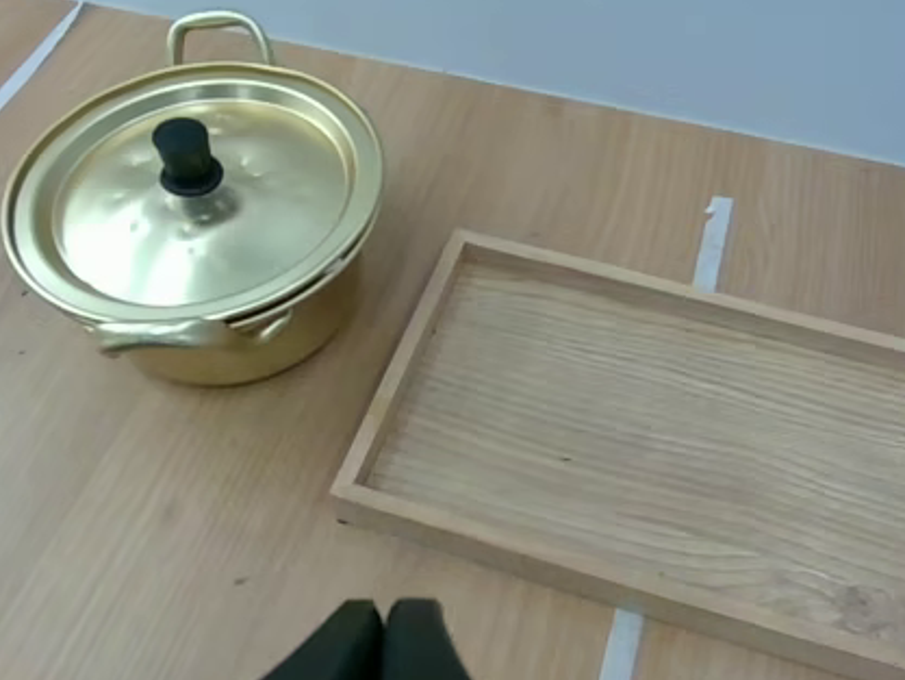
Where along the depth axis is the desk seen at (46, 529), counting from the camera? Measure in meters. About 0.372 m.
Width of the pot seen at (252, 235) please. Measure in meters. About 0.169 m.
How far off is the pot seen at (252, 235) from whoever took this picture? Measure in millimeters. About 364 mm.
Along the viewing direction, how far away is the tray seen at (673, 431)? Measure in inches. About 15.3 in.
